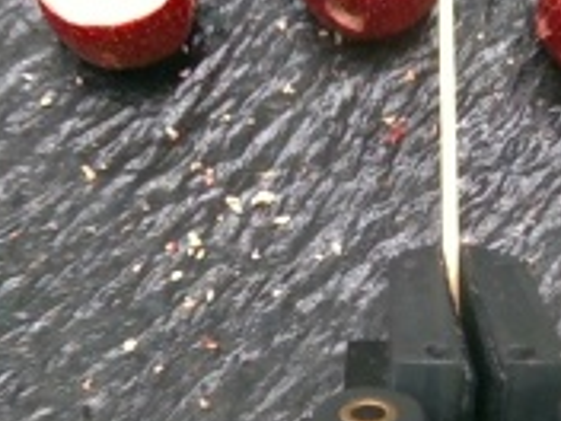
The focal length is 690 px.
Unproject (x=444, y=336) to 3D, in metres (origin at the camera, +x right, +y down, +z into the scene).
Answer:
(0.019, 0.015, 0.079)

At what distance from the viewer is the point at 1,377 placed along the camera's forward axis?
11.9 centimetres

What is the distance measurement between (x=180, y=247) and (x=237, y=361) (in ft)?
0.083

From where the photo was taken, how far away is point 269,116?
0.144 meters

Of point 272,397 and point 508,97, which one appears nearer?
point 272,397

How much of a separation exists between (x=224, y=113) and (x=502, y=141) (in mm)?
56

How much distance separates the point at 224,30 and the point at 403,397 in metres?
0.102

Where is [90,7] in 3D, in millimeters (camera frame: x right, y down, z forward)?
(-34, -36, 135)

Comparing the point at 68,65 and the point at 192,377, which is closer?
the point at 192,377

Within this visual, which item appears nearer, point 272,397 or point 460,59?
point 272,397

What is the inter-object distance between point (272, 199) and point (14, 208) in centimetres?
4.7

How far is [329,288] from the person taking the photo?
0.417 feet

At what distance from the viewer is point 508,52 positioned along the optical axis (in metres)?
0.142

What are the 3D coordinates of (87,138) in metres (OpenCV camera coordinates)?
(-0.037, -0.014, 0.144)

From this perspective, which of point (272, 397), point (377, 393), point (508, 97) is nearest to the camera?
point (377, 393)

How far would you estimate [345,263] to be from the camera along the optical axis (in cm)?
12.9

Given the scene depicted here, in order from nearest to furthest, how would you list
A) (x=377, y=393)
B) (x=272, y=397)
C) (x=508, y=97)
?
1. (x=377, y=393)
2. (x=272, y=397)
3. (x=508, y=97)

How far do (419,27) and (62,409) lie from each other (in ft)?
0.331

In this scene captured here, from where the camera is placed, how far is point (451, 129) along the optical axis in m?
0.135

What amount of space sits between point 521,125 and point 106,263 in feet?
0.275

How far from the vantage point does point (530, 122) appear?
135 millimetres

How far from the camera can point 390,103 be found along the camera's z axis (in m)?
0.141

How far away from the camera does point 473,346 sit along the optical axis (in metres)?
0.083
